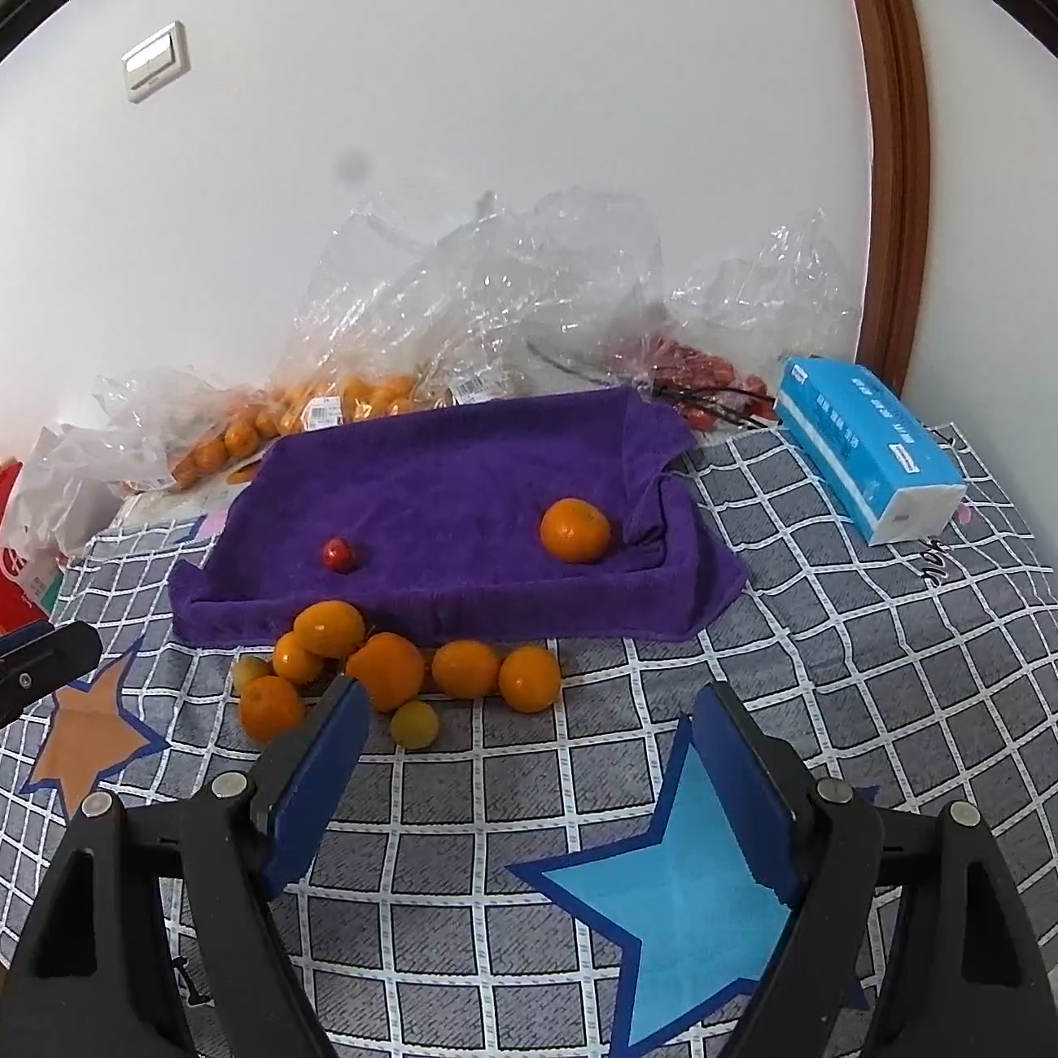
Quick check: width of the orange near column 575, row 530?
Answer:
0.044 m
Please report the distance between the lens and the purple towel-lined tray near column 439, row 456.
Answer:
0.418 m
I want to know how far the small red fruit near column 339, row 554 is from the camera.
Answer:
0.324 m
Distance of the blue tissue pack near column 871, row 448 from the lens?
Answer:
0.268 m
